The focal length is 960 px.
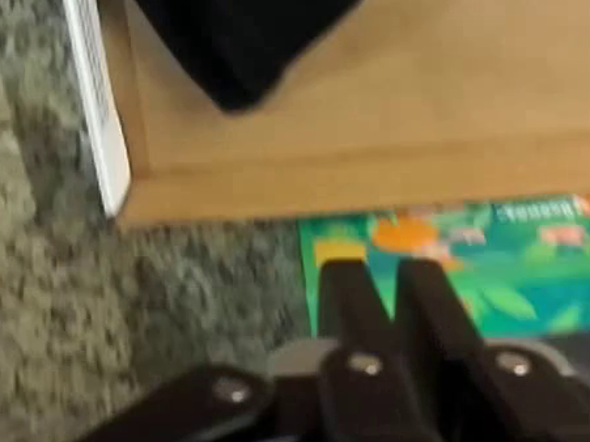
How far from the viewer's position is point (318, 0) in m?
0.420

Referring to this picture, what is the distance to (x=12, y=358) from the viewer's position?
543 mm

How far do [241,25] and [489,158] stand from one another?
0.138m

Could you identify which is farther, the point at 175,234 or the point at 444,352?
the point at 175,234

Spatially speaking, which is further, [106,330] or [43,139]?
[106,330]

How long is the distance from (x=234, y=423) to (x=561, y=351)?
35.7cm

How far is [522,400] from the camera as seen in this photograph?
0.124 m

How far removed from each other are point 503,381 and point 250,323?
0.420 meters

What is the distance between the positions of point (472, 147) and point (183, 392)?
37.7 cm

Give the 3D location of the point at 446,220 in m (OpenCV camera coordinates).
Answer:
(0.069, 0.000, 0.446)

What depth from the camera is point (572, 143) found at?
478 millimetres

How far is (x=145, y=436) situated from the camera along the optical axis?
4.33 inches

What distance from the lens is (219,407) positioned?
4.59 inches

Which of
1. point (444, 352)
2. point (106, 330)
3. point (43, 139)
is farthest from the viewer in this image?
point (106, 330)

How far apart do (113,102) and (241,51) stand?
0.073m

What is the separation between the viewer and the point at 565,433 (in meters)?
0.108

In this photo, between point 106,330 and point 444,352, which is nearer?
point 444,352

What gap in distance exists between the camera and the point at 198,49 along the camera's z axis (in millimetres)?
429

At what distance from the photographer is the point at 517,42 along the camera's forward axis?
0.459 metres

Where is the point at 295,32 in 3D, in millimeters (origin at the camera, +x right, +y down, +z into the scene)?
(-1, -84, 430)

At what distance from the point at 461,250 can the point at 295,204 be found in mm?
78

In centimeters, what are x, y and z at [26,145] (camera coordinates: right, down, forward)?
(-13.4, -3.8, 47.2)

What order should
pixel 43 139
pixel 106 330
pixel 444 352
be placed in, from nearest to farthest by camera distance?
pixel 444 352 < pixel 43 139 < pixel 106 330
